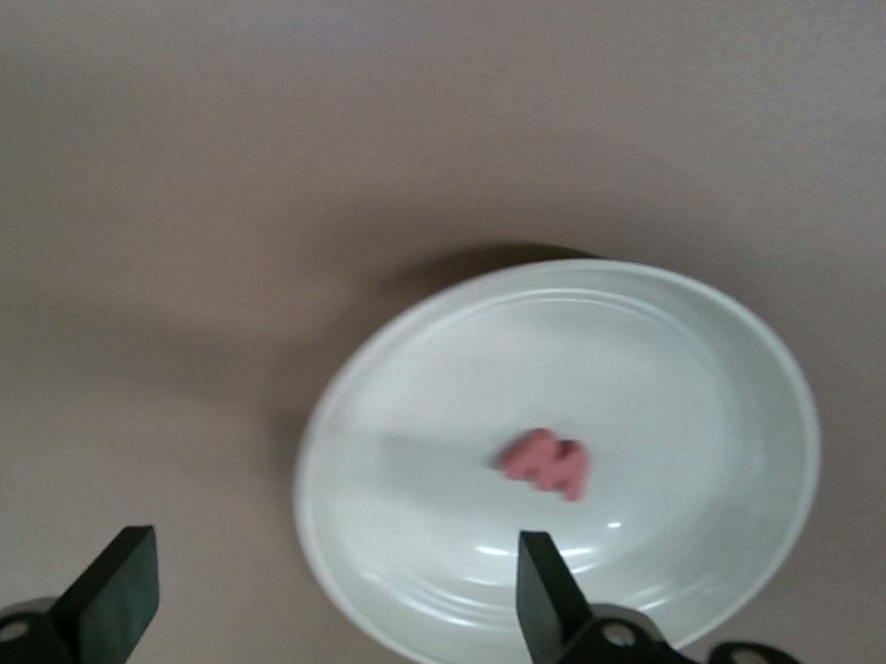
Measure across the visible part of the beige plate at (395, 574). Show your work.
True size ≈ 19.9 cm
Edges: (296, 519), (816, 412)
Size in the image = √((816 - 296)² + (519 - 412)²) = 531 px
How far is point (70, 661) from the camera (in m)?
0.098
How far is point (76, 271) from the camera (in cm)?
23.3
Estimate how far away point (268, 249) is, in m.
0.229
